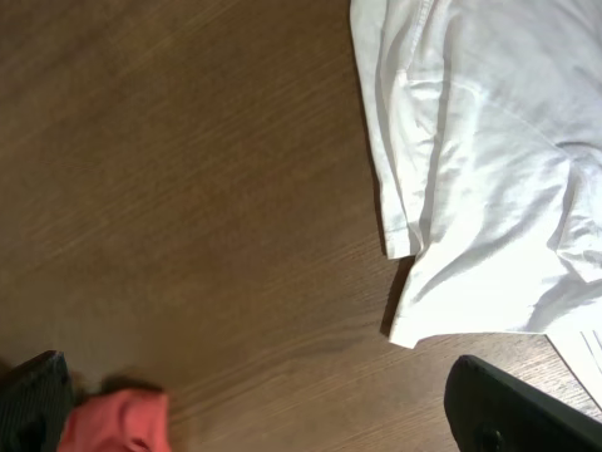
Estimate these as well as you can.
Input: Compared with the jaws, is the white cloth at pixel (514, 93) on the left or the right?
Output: Right, judging by the image.
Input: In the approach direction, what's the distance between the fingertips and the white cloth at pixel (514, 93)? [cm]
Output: Around 22.5 cm to go.
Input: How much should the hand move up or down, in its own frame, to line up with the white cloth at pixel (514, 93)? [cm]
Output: The gripper should go 3.7 cm up.
